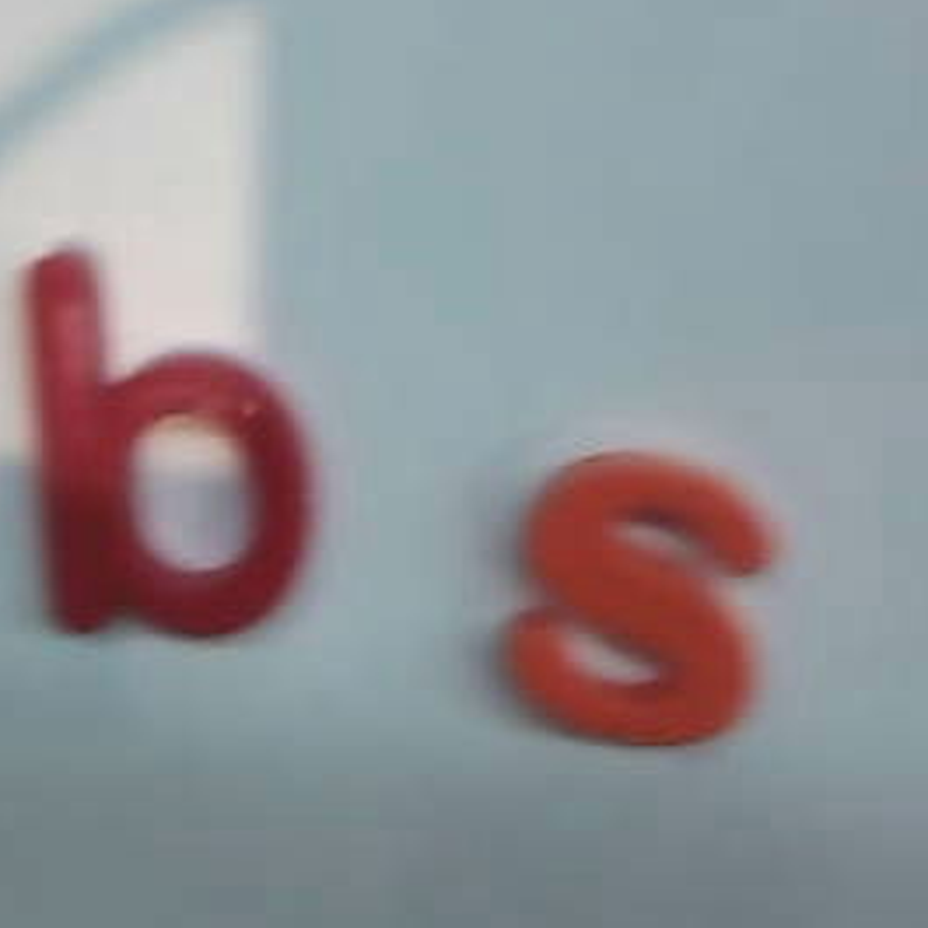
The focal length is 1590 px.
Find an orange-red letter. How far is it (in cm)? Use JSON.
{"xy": [635, 593], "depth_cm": 12.7}
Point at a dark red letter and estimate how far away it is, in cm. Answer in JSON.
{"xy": [106, 576], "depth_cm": 13.5}
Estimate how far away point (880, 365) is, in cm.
12.5
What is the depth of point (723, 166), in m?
0.12
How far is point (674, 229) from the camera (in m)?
0.12
